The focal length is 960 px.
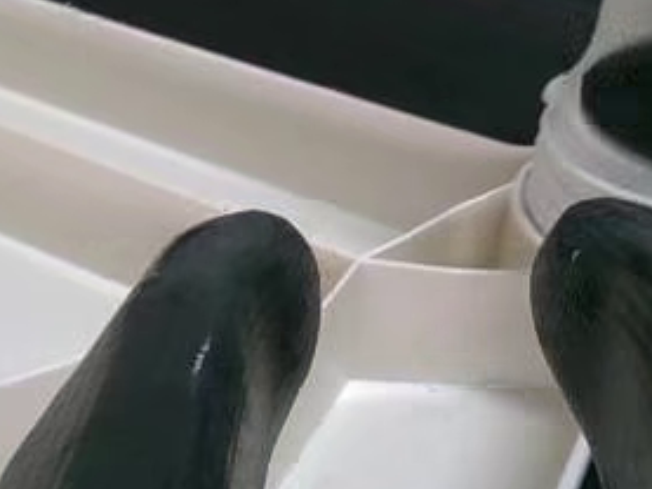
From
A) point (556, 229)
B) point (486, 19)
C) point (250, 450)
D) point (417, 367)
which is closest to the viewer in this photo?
point (250, 450)

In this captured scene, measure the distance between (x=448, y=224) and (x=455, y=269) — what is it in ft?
0.039

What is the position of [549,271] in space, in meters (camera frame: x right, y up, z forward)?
(0.022, -0.003, 0.096)

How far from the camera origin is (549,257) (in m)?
0.097

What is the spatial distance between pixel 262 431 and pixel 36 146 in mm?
165

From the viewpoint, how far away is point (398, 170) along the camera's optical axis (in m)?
0.239

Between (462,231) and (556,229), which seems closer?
(556,229)

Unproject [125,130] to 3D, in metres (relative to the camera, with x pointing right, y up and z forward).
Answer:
(-0.055, 0.032, 0.269)

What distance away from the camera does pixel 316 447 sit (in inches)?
7.41

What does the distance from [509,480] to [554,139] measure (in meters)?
0.067

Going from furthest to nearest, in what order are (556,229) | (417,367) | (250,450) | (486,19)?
(486,19) > (417,367) > (556,229) > (250,450)

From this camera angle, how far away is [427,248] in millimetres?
211

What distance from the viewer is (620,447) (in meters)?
0.079

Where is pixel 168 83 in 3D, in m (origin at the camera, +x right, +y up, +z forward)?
(-0.041, 0.043, 0.256)

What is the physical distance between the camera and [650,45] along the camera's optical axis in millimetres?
174

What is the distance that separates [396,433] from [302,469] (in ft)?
0.067

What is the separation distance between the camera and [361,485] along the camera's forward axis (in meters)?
0.181

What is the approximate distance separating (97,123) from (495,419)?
14.2 cm

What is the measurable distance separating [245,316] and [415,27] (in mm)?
247

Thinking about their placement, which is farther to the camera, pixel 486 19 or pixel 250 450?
pixel 486 19

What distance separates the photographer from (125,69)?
25.9cm

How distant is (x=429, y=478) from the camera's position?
0.183 metres

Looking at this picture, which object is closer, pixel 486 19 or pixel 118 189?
pixel 118 189
